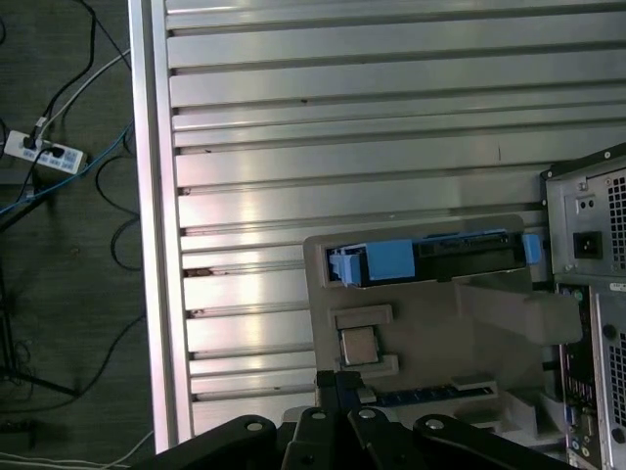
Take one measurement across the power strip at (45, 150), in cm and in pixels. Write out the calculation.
Actual size: about 7.6 cm
Endpoints: (41, 165), (48, 141)
Size in pixels = sqrt((48 - 41)^2 + (165 - 141)^2) = 25 px
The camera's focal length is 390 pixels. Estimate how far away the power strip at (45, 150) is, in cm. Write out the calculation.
Distance from the camera = focal length * actual size / size in pixels = 390 * 7.6 / 25 = 118.6 cm
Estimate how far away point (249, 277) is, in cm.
37.8
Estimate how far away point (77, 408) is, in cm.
117.2
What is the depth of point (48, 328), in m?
1.180
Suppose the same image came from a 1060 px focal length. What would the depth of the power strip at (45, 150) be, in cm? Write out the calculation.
Distance from the camera = focal length * actual size / size in pixels = 1060 * 7.6 / 25 = 322.2 cm
